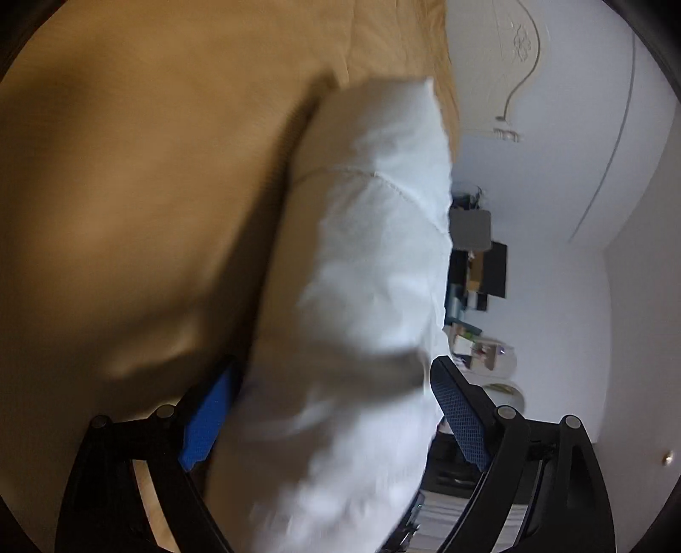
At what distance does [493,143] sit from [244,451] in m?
2.045

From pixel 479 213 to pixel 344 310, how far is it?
1.974 metres

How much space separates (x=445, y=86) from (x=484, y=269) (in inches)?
62.63

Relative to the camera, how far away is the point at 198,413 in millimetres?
70

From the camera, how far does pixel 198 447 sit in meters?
0.066

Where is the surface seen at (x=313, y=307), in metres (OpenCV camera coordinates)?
(-0.008, 0.008, 0.097)

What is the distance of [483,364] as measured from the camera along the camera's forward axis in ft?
5.749

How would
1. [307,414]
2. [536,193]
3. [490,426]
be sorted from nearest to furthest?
1. [490,426]
2. [307,414]
3. [536,193]

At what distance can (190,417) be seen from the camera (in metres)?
0.066

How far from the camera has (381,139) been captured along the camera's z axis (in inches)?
4.10

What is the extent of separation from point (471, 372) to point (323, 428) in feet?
6.772

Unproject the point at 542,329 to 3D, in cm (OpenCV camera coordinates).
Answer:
(182.3, 38.3, 174.4)

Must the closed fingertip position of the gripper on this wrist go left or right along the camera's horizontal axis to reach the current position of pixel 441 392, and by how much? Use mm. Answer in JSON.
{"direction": "right", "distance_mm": 47}

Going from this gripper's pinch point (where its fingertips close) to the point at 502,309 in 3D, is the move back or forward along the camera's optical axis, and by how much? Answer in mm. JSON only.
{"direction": "forward", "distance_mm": 1815}

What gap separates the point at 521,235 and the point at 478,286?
848 millimetres

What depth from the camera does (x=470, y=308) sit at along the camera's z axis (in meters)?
2.037

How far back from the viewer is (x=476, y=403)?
2.96 inches

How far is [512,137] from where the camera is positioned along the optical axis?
4.140 ft

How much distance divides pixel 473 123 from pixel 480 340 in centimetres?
160.5

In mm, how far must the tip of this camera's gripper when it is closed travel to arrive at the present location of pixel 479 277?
2040

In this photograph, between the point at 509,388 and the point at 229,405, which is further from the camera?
the point at 509,388

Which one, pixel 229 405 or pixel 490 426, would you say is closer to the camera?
pixel 490 426

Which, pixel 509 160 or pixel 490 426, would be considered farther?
pixel 509 160

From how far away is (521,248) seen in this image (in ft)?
6.615

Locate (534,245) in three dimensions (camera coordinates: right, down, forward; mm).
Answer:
(1921, -385, 1965)

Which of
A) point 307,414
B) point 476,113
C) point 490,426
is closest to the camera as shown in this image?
point 490,426

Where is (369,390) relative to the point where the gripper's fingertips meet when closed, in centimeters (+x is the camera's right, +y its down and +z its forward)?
(1.4, 0.6, -3.4)
